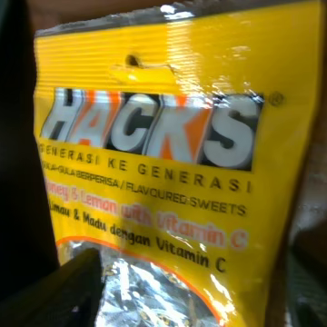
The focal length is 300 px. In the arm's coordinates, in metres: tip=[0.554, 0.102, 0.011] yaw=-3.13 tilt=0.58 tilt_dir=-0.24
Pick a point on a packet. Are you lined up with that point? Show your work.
Packet: at (175, 173)
Going straight down, the gripper lands at: (189, 270)
Error right in the image ≈ -0.007 m
Error up in the image ≈ 0.031 m
Image right, in the arm's axes = (cos(yaw), sin(yaw)) = (cos(-3.13), sin(-3.13)) = (-1.000, -0.012)
Image up, in the arm's axes = (-sin(yaw), cos(yaw)) = (0.012, -1.000)
Move = error right × image right + error up × image up = -0.007 × (-1.000, -0.012) + 0.031 × (0.012, -1.000) = (0.007, -0.031) m
Target = tip + move = (0.554, 0.102) + (0.007, -0.031) = (0.561, 0.071) m
Length of the move = √(0.007² + (-0.031)²) = 0.032 m
Lined up (within 0.02 m)? 0.032 ≥ 0.02, so no
